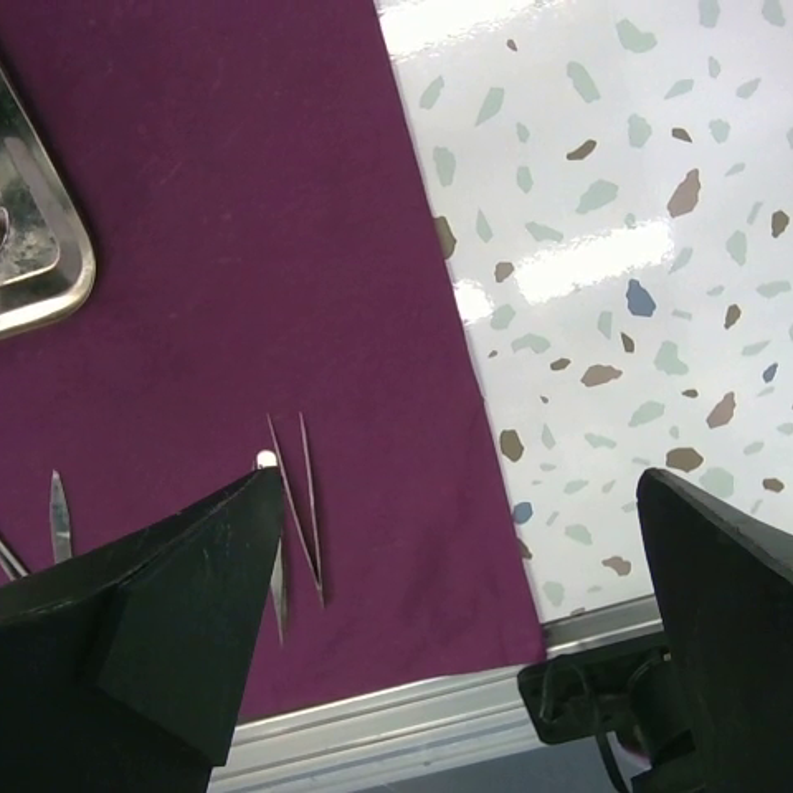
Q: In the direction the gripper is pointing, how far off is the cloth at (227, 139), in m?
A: 0.193
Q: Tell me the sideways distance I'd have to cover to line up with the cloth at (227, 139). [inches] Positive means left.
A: +4.1
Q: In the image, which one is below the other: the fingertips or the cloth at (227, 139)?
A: the fingertips
